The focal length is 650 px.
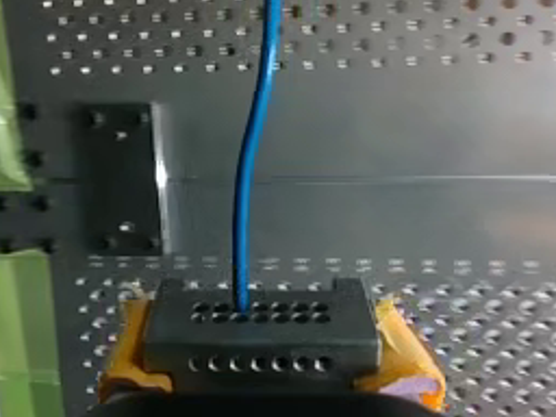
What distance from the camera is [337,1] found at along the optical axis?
0.39m

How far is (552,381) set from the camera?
420mm

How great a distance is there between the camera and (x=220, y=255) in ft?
1.40

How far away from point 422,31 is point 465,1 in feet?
0.09

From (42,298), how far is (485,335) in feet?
0.97

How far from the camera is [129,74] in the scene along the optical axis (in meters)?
0.41

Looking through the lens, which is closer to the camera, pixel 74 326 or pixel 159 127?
pixel 159 127

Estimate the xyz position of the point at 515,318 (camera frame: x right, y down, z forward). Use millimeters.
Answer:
(149, 69, 416)

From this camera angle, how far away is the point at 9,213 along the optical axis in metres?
0.43

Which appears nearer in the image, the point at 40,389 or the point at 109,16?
the point at 109,16

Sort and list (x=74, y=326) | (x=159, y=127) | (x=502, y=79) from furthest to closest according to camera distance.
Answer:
1. (x=74, y=326)
2. (x=159, y=127)
3. (x=502, y=79)

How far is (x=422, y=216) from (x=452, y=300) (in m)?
0.06

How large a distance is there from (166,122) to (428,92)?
161 millimetres

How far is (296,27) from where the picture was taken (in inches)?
15.38

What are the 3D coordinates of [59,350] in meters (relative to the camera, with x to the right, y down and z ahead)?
(-0.154, 0.101, 0.454)

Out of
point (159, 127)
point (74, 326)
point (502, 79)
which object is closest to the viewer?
point (502, 79)

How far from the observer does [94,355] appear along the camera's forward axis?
452mm

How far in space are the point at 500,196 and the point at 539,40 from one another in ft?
0.30

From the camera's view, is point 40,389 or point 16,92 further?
point 40,389

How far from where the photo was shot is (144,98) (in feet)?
1.34

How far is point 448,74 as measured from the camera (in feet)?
1.28

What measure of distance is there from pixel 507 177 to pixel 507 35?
0.08 meters

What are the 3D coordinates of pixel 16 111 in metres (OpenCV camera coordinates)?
(-0.169, -0.062, 0.419)
